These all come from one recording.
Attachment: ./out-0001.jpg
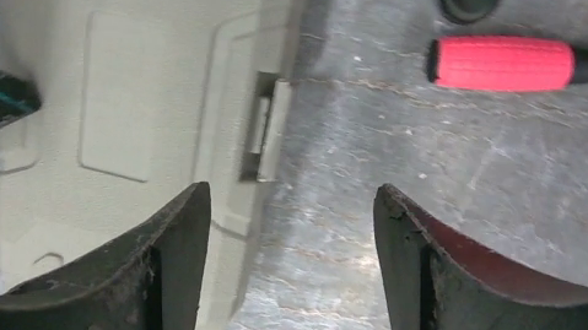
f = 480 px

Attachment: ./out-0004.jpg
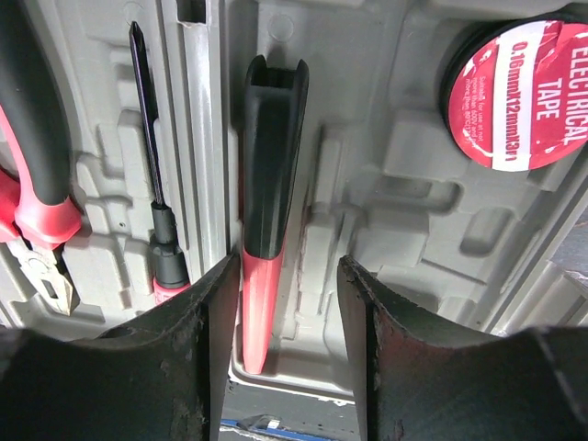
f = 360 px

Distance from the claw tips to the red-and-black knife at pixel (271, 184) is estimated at 1.7 inches.
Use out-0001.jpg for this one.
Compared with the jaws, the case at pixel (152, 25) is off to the left.
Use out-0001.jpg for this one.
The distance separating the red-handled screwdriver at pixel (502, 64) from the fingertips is 4.1 inches.
